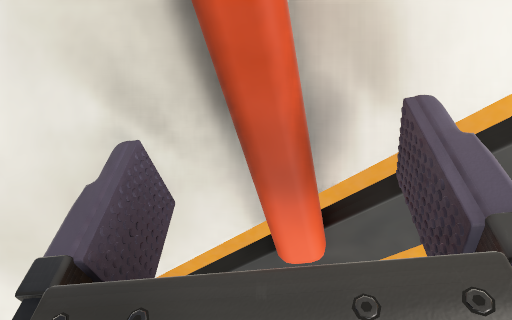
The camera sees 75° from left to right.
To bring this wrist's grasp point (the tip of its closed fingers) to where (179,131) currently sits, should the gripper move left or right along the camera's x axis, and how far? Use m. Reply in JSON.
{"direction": "left", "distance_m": 0.044}

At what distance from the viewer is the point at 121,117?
159 mm

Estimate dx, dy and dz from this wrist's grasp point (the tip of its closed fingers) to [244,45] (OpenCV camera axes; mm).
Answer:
(-10, -36, -24)

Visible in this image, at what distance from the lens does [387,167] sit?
1222 millimetres

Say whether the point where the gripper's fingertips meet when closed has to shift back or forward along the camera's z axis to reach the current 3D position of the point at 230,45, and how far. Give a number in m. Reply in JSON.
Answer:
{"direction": "back", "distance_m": 0.024}

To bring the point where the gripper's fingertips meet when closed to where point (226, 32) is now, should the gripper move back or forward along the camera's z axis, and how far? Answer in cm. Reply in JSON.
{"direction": "back", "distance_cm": 2.7}

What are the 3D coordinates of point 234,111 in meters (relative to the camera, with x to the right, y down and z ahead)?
(-0.008, -0.018, 0.127)

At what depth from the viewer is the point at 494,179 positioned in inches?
3.10

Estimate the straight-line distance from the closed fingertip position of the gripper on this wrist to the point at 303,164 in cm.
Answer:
2.0

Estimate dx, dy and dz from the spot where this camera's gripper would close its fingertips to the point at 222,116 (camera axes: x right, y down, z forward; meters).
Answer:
(-0.022, -0.020, 0.025)

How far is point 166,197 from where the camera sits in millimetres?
143

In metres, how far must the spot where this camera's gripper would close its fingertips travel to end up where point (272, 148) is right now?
0.006

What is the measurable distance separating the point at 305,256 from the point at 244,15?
13.6 cm

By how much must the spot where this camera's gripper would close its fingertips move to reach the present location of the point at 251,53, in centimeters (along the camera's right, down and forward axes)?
(-0.8, -3.4, -2.2)

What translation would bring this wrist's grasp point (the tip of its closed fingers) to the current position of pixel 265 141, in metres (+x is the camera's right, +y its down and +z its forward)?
(-0.002, -0.007, 0.002)

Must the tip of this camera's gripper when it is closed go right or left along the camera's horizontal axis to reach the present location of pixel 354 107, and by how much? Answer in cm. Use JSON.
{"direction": "right", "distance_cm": 3.8}

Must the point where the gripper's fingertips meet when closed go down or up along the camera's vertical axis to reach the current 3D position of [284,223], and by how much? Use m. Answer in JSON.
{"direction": "down", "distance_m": 0.033}

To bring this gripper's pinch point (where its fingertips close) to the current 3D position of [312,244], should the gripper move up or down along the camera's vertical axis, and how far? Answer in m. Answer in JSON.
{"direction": "down", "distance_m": 0.047}

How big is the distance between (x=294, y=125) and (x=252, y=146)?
0.019m

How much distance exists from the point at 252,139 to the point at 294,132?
1.7 cm
